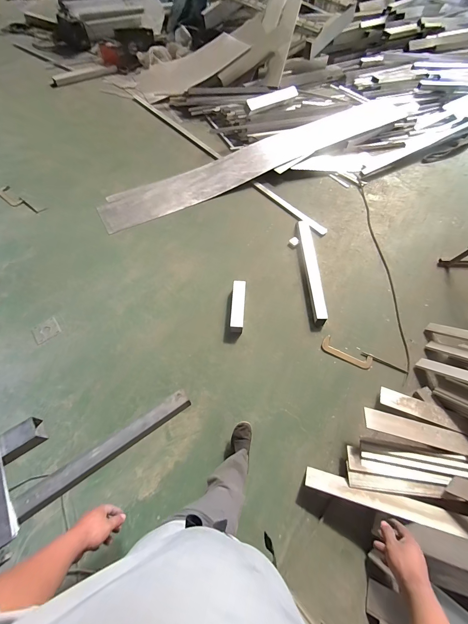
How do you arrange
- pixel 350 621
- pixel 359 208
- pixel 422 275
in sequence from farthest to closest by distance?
1. pixel 359 208
2. pixel 422 275
3. pixel 350 621

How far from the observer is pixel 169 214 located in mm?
2153

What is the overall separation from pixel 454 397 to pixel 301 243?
130.8 centimetres

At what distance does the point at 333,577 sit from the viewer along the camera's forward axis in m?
1.126

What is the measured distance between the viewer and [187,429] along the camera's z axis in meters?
1.407

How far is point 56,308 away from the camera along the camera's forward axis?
172.2 centimetres

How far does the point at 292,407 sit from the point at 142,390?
32.97 inches

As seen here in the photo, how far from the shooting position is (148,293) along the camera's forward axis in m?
1.785

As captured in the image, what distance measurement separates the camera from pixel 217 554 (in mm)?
362

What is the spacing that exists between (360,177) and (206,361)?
2.053 m

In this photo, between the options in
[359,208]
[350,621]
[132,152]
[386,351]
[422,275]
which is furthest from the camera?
[132,152]

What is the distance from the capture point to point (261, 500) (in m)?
1.281

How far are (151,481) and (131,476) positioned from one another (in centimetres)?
10.8

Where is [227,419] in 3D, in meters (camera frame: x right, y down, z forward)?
(-0.032, 0.572, 1.426)

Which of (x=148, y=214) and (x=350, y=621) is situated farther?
(x=148, y=214)

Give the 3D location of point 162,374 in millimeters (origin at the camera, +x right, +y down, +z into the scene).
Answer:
(-411, 362, 1558)

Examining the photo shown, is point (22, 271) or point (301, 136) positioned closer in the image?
point (22, 271)

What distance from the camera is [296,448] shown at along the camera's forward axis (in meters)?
1.367

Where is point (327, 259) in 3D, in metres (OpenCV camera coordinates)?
(0.695, -0.392, 1.963)

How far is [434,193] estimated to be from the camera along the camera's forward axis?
2214mm

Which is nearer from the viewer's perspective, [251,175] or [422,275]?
[422,275]

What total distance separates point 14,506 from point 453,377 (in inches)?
78.88

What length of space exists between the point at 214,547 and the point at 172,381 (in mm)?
1202
